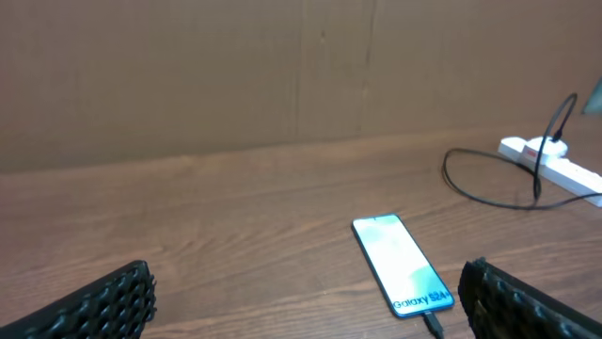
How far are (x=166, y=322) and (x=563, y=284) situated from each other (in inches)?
18.79

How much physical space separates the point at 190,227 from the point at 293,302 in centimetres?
19.8

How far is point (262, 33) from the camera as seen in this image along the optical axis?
55.3 cm

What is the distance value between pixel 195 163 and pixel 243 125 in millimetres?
124

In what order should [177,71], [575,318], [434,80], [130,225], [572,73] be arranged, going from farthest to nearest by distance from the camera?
[572,73]
[434,80]
[177,71]
[130,225]
[575,318]

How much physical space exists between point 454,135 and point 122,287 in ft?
2.563

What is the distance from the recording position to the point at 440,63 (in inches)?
26.19

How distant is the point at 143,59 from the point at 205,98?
0.122 m

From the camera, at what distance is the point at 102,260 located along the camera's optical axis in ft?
1.316

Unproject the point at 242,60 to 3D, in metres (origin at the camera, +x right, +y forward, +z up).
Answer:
(-0.111, 0.570, 0.204)

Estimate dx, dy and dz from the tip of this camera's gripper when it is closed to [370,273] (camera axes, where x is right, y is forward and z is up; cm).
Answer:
(8.8, 29.5, -9.9)

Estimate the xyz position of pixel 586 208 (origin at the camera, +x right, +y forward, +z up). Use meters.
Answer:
(0.473, 0.503, -0.064)

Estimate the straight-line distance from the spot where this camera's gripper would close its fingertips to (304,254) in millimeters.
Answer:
330

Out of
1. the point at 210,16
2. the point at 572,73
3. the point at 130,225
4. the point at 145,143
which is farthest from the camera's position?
the point at 572,73

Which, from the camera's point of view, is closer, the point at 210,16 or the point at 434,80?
the point at 210,16

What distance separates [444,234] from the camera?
449mm

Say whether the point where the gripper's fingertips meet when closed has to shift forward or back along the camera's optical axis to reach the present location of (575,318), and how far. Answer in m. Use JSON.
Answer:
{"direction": "back", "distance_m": 0.031}

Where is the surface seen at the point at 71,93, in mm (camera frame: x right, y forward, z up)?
(-411, 541, 136)

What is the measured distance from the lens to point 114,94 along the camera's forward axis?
21.85 inches

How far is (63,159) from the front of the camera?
1.968 ft

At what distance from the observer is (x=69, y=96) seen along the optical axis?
1.779 ft

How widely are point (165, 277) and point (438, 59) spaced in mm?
661

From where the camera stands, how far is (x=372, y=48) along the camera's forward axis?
2.011ft

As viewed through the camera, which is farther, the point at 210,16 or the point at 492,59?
the point at 492,59

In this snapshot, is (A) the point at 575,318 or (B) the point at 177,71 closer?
(A) the point at 575,318

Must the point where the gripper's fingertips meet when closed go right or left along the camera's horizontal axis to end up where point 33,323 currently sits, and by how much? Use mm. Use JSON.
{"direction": "left", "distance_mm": 50}

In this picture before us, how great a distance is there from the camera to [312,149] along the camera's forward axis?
659 millimetres
